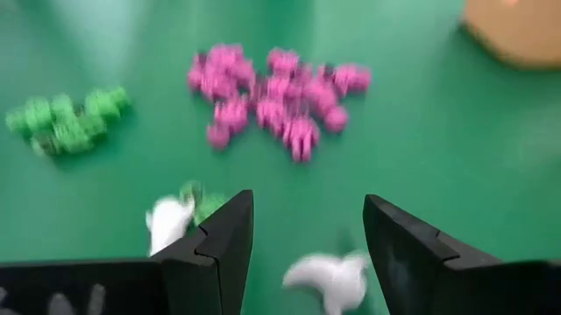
Operator: Which one is farther, camera-wise: point x=396, y=86 or the white toy near x=331, y=279?
(A) point x=396, y=86 (B) the white toy near x=331, y=279
Robot: A
Operator: Which one is farther, camera-wise: point x=67, y=227 or point x=494, y=165?
(A) point x=67, y=227 (B) point x=494, y=165
Robot: B
Operator: Which one is farther, camera-wise: point x=434, y=251 or point x=273, y=213?
(A) point x=273, y=213 (B) point x=434, y=251
Robot: A
Operator: Which one is farther, camera-wise: point x=524, y=82 or point x=266, y=239?
(A) point x=266, y=239 (B) point x=524, y=82
Robot: B
Operator: Please give distance of point x=494, y=165 from the white toy near x=331, y=279.
(A) 114 mm (B) 244 mm
Robot: A
